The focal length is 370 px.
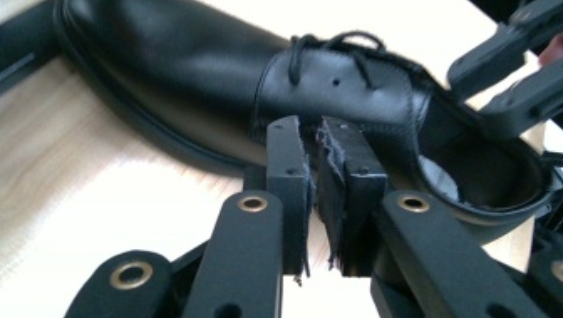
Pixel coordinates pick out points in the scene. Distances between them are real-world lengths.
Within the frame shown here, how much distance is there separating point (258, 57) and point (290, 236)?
12.0cm

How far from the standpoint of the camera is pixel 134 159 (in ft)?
0.675

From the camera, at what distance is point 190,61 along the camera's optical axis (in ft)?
0.589

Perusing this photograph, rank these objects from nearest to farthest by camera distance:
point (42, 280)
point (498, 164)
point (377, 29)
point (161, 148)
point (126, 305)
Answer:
point (126, 305), point (42, 280), point (498, 164), point (161, 148), point (377, 29)

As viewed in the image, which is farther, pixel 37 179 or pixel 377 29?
pixel 377 29

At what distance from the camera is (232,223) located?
0.067 meters

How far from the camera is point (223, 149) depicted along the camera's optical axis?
7.86 inches

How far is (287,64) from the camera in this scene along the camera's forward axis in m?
0.176

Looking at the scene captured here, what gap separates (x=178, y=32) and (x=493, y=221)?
18.2 centimetres

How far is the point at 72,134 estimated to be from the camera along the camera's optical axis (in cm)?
19.8

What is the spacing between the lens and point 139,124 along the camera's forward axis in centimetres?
20.3

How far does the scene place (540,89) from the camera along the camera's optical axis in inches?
5.94

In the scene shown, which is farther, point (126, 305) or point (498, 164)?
point (498, 164)

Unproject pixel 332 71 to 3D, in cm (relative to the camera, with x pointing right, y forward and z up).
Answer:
(2.4, 17.4, 4.2)

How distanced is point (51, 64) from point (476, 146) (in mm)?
243

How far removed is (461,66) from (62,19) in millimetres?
221

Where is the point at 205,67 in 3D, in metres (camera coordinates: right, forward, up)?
(-0.038, 0.179, 0.046)

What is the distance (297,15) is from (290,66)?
0.521ft

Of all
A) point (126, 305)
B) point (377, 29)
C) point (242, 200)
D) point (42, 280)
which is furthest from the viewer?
point (377, 29)

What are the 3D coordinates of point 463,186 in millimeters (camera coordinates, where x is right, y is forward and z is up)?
(99, 202, -15)

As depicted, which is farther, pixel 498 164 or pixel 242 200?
pixel 498 164

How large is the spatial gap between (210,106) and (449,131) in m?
0.124

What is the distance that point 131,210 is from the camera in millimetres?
194
